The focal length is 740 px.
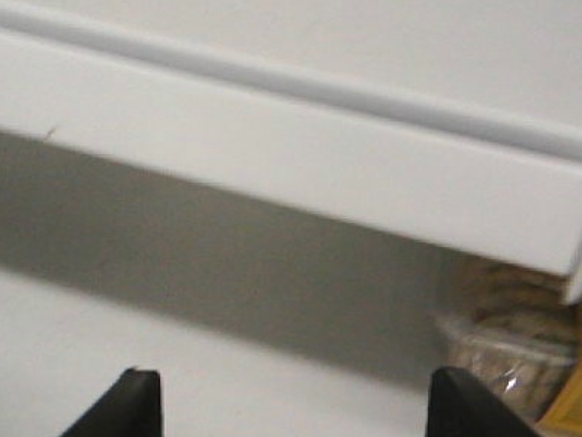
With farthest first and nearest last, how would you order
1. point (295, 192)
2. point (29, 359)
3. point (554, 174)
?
point (29, 359) → point (295, 192) → point (554, 174)

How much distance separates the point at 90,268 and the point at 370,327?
8.56 inches

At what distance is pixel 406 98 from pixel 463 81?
20 mm

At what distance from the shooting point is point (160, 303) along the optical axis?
545mm

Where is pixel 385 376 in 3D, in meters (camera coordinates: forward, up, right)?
(0.503, -0.108, 0.064)

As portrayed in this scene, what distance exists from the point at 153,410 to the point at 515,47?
6.62 inches

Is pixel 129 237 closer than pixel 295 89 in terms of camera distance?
No

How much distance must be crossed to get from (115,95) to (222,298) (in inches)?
13.55

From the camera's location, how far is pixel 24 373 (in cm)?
49.2

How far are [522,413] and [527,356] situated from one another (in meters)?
0.069

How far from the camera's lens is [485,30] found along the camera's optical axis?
9.17 inches

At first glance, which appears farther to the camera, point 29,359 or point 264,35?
point 29,359

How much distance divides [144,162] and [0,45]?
0.055 m

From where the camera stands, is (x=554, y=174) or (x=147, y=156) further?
(x=147, y=156)

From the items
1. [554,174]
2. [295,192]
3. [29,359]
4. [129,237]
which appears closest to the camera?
[554,174]

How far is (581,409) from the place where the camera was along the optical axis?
435 millimetres

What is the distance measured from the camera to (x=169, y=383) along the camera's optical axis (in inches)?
19.30

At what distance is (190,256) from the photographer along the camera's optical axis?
582 mm

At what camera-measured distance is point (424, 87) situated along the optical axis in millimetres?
206

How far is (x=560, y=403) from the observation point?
1.433 ft

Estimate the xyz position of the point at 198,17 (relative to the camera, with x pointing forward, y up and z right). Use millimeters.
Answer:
(227, 61, -28)

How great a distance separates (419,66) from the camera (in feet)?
0.702

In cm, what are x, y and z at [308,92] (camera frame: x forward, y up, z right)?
(20.7, 3.5, 0.5)
